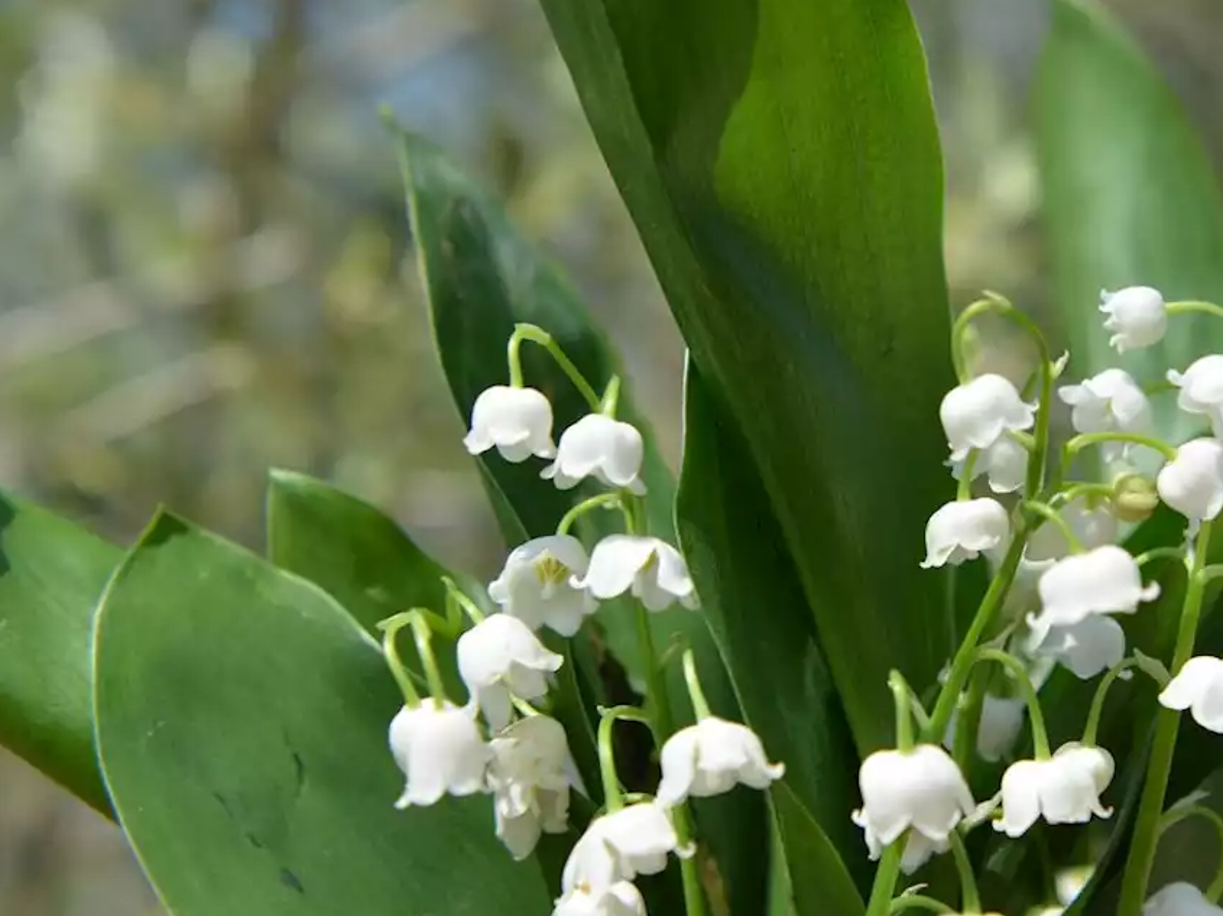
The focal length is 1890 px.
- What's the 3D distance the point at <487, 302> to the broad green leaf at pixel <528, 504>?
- Approximately 2.6 cm
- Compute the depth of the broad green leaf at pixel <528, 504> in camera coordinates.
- Approximately 17.9 cm
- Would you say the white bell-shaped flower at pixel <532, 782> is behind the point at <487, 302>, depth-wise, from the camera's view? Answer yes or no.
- No
